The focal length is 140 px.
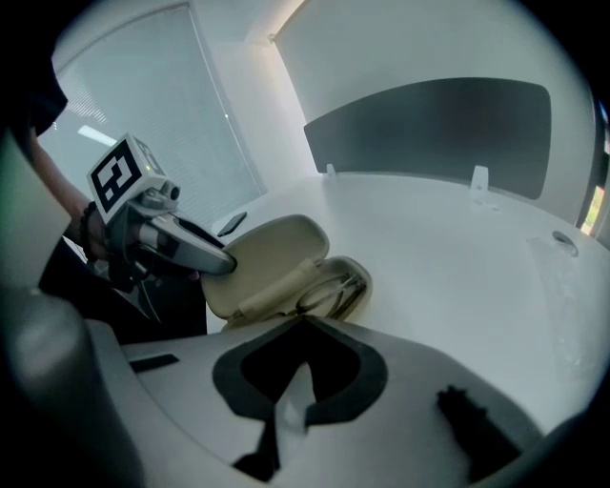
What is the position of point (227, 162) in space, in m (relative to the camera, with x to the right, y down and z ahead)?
(-0.430, -0.428, 0.662)

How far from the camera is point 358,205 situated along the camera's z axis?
0.320 m

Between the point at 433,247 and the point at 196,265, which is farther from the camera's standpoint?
the point at 433,247

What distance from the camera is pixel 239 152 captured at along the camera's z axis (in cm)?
67.3

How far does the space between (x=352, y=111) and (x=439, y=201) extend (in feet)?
1.234

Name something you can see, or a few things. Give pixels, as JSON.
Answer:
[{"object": "glasses", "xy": [335, 285]}]

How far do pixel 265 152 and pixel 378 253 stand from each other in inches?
33.04

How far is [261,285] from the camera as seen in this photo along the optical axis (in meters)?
0.153

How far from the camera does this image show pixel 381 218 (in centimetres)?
25.2

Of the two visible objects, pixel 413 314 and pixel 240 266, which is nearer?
pixel 413 314

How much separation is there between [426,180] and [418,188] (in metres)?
0.064

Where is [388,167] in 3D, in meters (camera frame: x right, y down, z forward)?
(0.256, -0.237, 0.394)

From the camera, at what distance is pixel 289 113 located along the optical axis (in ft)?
2.296

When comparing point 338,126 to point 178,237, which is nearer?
point 178,237

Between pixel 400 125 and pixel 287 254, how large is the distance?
438 mm

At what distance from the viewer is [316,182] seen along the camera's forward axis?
1.993 ft

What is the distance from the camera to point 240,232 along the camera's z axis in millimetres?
431

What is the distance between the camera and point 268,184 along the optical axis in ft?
2.680
